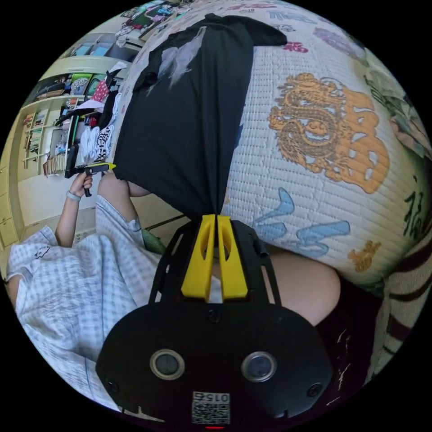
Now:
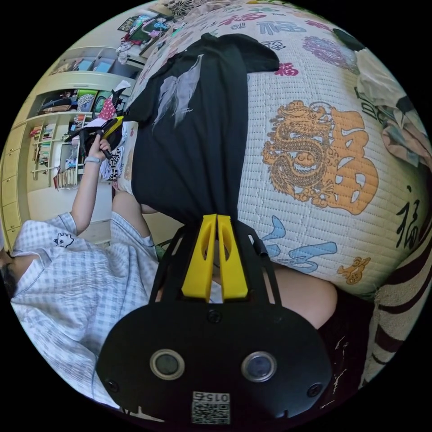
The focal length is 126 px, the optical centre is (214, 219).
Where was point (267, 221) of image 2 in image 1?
[273, 194]
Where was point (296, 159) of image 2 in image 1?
[307, 127]
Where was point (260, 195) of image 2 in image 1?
[266, 164]
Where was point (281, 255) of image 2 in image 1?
[287, 236]
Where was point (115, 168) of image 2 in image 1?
[104, 148]
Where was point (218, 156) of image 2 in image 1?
[216, 122]
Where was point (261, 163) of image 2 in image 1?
[267, 129]
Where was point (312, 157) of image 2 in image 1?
[325, 126]
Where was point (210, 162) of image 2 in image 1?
[207, 128]
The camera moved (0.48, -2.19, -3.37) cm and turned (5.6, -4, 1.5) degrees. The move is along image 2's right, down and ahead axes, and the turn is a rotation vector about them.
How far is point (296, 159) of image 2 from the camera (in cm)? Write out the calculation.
Match in image 1: (307, 127)
Lens distortion: too large to triangulate
Depth by eye ≈ 13.7 cm
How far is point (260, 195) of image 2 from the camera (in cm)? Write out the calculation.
Match in image 1: (266, 164)
Lens distortion: too large to triangulate
Depth by eye ≈ 17.6 cm
